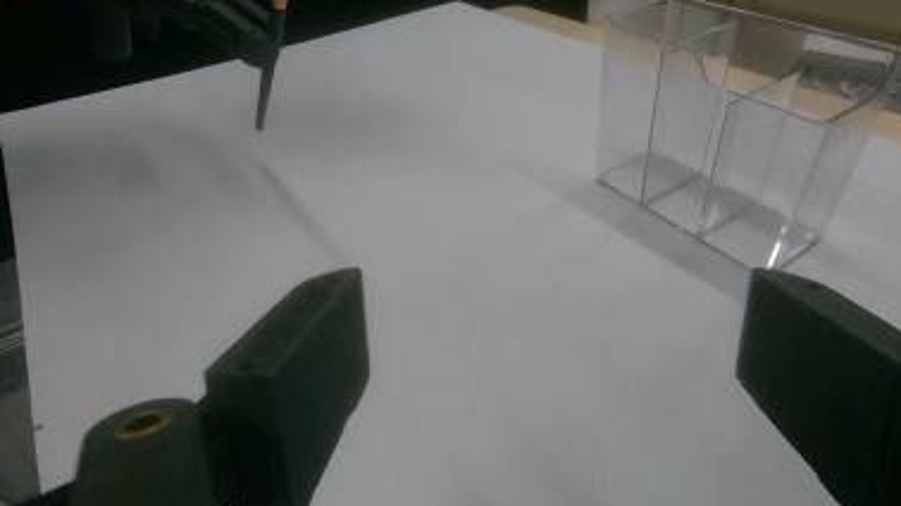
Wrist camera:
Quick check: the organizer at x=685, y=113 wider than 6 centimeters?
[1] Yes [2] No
1

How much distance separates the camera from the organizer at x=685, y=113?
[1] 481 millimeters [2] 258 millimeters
2

